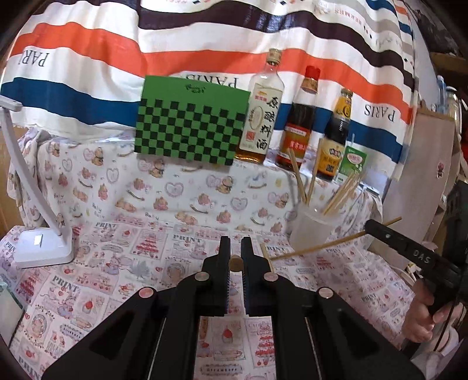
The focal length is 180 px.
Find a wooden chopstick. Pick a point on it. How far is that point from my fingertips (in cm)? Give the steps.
Where the fingertips would meet: at (232, 242), depth ≈ 13.1 cm
Wooden chopstick: at (290, 150), depth ≈ 34.6 cm
Ahead = object depth − fingertip depth = 34.6 − 13.1 = 21.5 cm
Right of the fingertips ≈ 11.6 cm
Down from the fingertips ≈ -12.5 cm
Distance = √(ahead² + right² + down²) = √(21.5² + 11.6² + (-12.5)²) = 27.4 cm
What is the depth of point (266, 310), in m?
0.062
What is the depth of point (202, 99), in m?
0.244
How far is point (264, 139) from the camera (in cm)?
34.4
